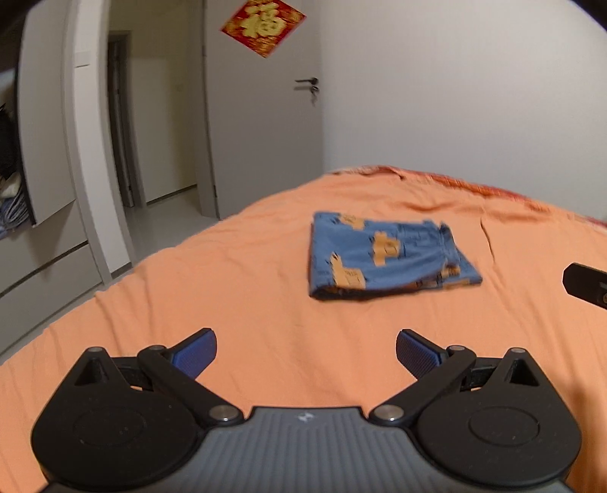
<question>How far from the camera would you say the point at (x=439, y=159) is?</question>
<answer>It's 164.8 cm away.</answer>
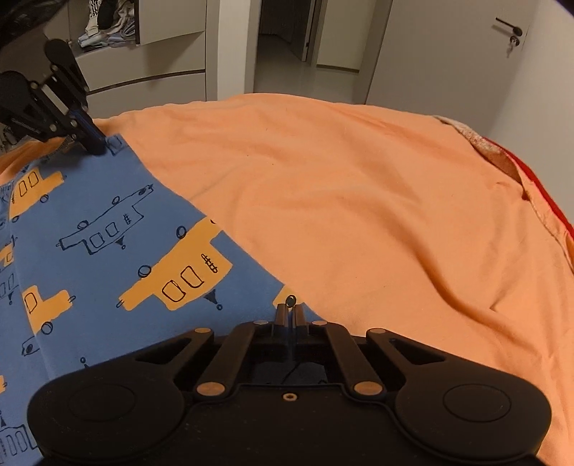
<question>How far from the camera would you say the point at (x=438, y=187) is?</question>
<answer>It's 27.2 cm away.</answer>
